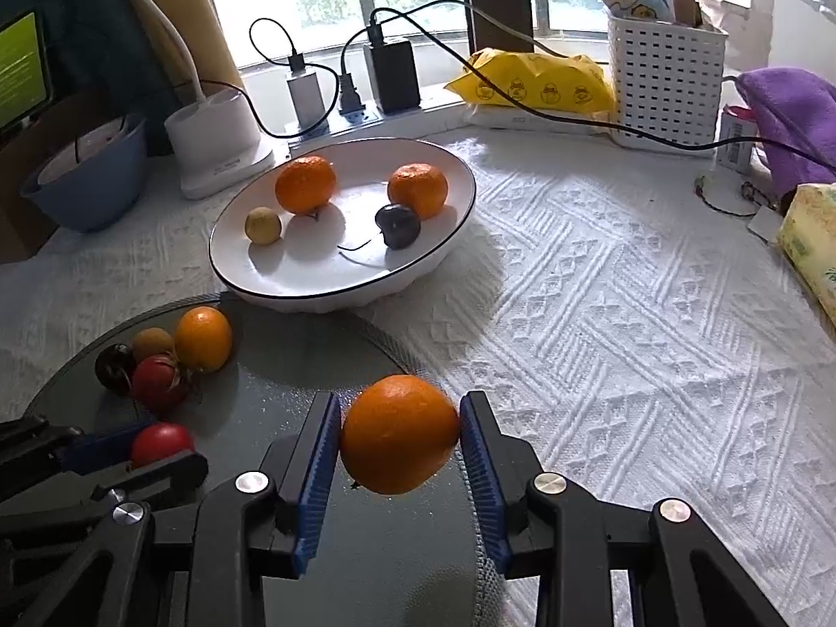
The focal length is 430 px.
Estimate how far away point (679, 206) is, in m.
0.247
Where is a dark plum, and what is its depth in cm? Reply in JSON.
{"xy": [398, 226], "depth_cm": 24.2}
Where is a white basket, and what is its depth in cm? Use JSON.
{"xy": [667, 83], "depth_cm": 25.6}
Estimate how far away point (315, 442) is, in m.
0.094
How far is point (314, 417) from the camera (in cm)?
10.5
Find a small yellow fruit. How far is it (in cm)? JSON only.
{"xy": [264, 224], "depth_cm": 27.5}
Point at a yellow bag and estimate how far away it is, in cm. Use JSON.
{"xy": [536, 83], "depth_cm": 31.4}
